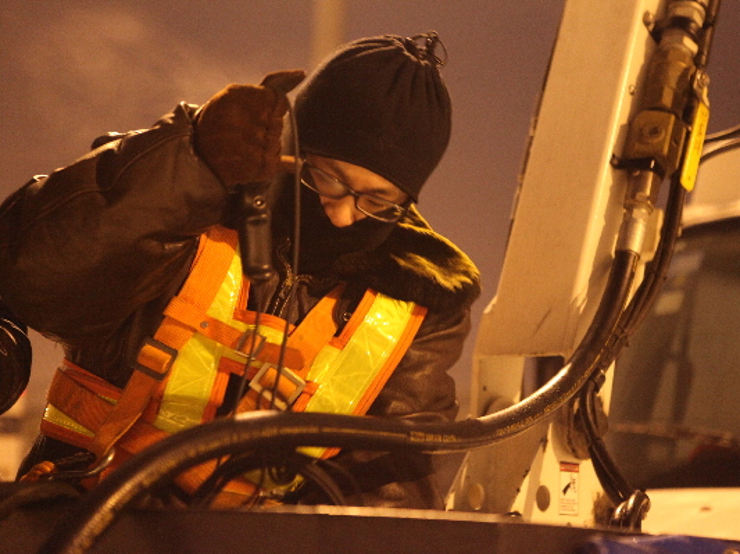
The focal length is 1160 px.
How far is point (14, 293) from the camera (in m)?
1.330
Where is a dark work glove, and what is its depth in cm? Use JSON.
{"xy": [245, 129], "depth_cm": 127.2}
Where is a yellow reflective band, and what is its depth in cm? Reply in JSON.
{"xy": [199, 363], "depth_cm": 147.1}
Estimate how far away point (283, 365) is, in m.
1.502
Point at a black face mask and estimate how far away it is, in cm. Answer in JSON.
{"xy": [331, 235], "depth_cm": 158.1}
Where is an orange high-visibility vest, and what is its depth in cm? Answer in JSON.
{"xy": [231, 349], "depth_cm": 147.5}
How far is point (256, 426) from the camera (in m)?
1.138
